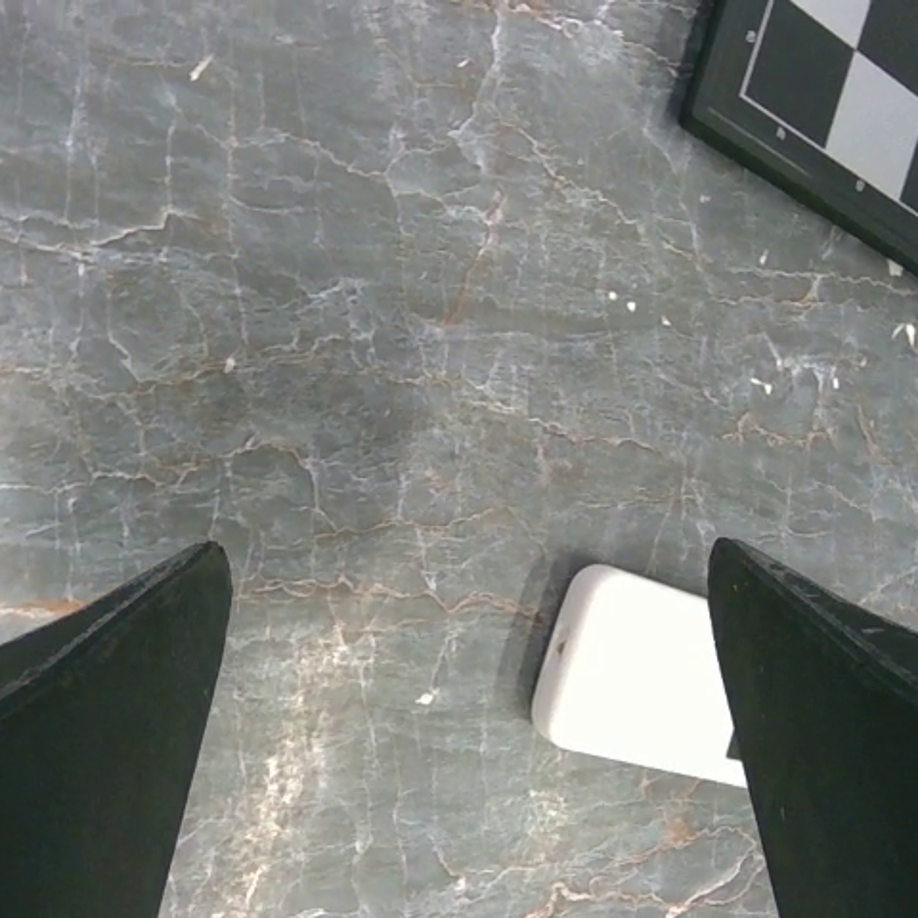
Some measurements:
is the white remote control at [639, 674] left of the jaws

no

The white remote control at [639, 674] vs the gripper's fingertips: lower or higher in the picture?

In the picture, the white remote control at [639, 674] appears lower than the gripper's fingertips.

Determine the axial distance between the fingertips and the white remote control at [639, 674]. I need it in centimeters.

Roughly 2.5cm ahead of the tips.

